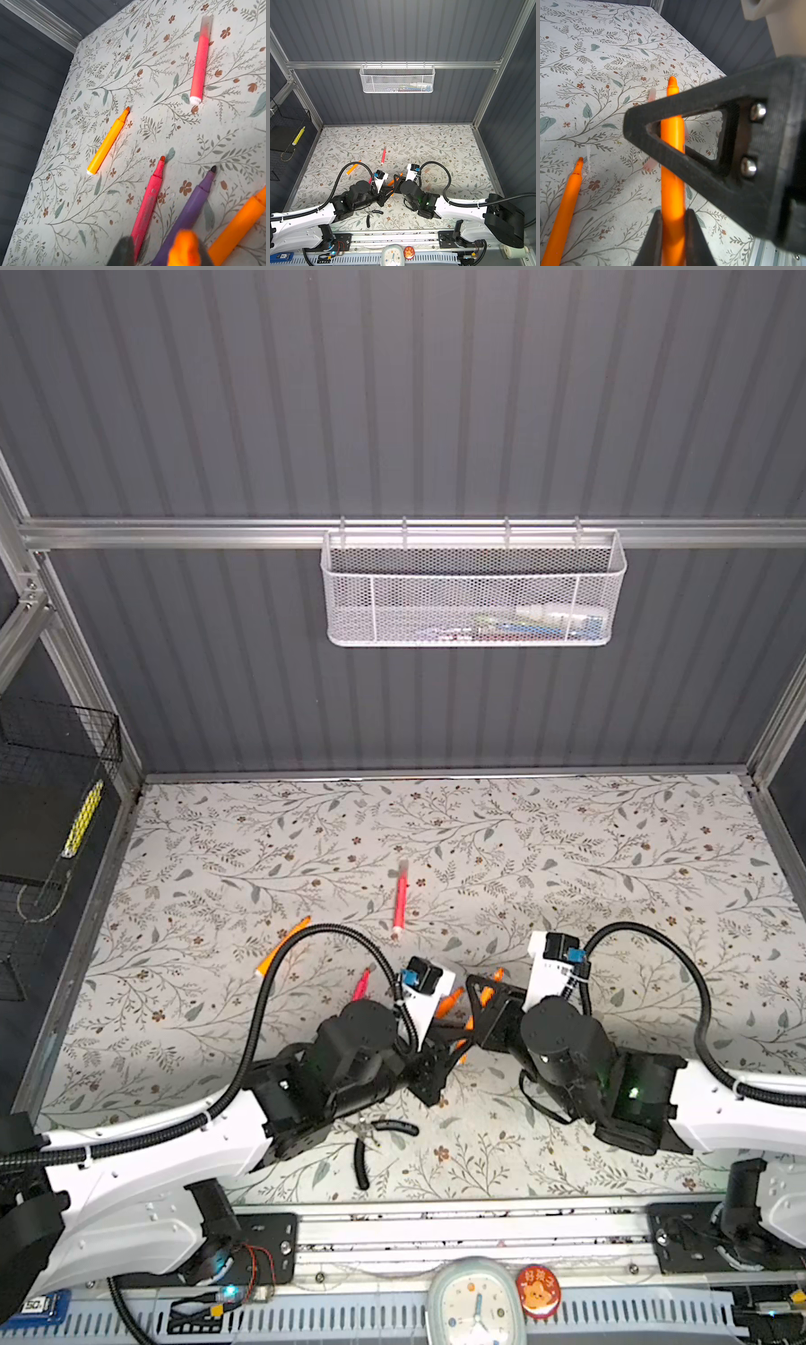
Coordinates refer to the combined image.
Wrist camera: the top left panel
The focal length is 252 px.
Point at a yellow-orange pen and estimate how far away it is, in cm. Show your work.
Pixel: (106, 143)
Opposite edges: (90, 173), (129, 106)
Size in pixels = sqrt((129 - 90)**2 + (173 - 106)**2) = 78 px
True size ~ 12.1 cm
Depth = focal length * true size / size in pixels = 252 * 12.1 / 78 = 39.1 cm
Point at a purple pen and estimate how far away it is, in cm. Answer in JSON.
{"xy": [187, 211], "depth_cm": 25.7}
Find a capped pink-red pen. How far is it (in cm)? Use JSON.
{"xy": [199, 63], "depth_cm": 33.8}
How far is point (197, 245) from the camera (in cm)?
8.0
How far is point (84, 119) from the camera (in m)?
0.533
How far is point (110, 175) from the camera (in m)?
0.390
